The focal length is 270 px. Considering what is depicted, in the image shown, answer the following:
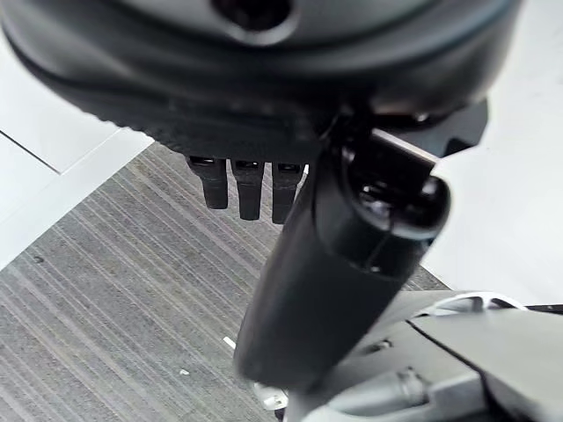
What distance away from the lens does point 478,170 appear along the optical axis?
377mm

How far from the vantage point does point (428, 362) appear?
78 mm

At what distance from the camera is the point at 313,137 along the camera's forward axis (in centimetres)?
6.5

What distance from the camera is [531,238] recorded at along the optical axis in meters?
0.414

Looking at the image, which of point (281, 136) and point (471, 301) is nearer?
point (281, 136)

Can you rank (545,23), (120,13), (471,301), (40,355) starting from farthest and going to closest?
(40,355) → (545,23) → (471,301) → (120,13)

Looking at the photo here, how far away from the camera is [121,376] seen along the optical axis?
0.508 meters

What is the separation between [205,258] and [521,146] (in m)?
0.561

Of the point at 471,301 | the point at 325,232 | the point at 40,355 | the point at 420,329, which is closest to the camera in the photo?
the point at 325,232

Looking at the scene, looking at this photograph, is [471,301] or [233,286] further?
[233,286]

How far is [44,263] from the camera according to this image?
1.812 feet

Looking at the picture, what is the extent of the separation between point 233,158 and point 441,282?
0.662 metres

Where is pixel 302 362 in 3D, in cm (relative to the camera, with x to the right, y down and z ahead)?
(0.3, 4.8, 9.0)

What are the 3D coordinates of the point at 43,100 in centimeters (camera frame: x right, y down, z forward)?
(-40.7, -19.7, 43.1)

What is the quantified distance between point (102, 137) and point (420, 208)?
69.9cm

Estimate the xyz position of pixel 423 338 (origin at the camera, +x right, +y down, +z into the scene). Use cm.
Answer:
(4.6, 4.1, 9.3)

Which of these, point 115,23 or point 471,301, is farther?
point 471,301

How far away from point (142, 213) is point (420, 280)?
646 mm

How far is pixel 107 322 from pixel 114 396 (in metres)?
0.136

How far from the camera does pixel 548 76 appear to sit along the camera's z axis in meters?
0.243

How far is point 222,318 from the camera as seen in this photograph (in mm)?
552

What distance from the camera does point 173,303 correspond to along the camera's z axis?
553 millimetres

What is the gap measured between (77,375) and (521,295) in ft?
2.946
